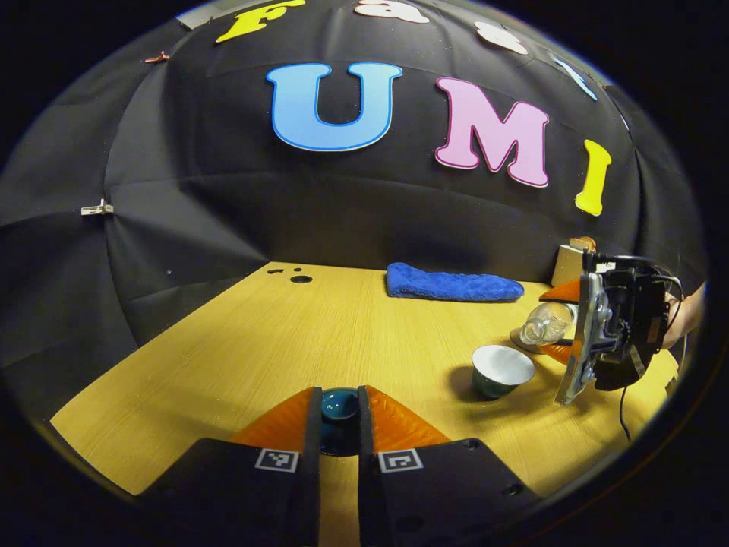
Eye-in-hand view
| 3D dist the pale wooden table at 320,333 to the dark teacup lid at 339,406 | 24.9 cm |
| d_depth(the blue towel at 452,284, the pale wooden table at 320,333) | 23.8 cm |
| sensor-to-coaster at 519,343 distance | 33.8 cm |
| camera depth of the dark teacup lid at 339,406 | 11.5 cm |
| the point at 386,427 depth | 8.9 cm |
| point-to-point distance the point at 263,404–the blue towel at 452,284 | 53.0 cm |
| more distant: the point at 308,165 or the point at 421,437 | the point at 308,165 |
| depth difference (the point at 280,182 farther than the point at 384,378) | 29.0 cm |
